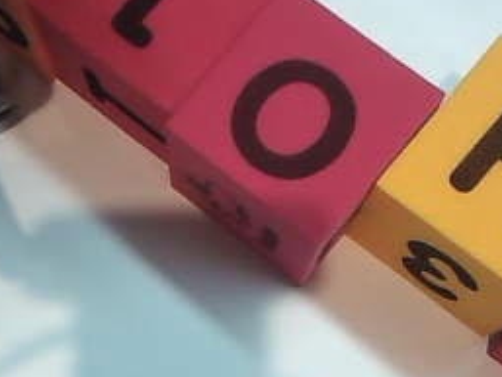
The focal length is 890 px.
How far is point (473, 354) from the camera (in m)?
0.259
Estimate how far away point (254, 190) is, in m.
0.221
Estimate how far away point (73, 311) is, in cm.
26.9
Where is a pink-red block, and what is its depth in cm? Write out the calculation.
Pixel: (305, 112)
Edge pixels: (223, 220), (361, 36)
Size in the image = sqrt((361 - 223)^2 + (220 - 36)^2) = 230 px
Physical size ≈ 6.2 cm
Depth = focal length * physical size / size in the image = 890 * 6.2 / 230 = 24.0 cm
